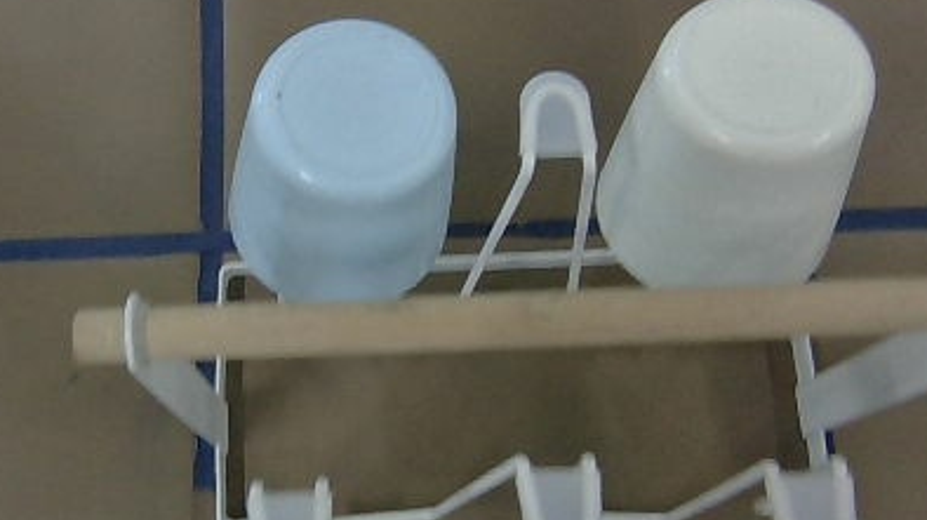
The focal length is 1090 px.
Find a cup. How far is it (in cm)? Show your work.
Pixel: (339, 196)
Edges: (239, 152), (452, 171)
Size in pixels = √((452 - 239)² + (171 - 152)²) = 214 px
True size ≈ 5.9 cm
Depth = focal length · true size / size in pixels = 1090 · 5.9 / 214 = 30.1 cm
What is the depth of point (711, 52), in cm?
30.6
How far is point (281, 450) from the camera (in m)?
0.43
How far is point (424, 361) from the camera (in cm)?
43.4
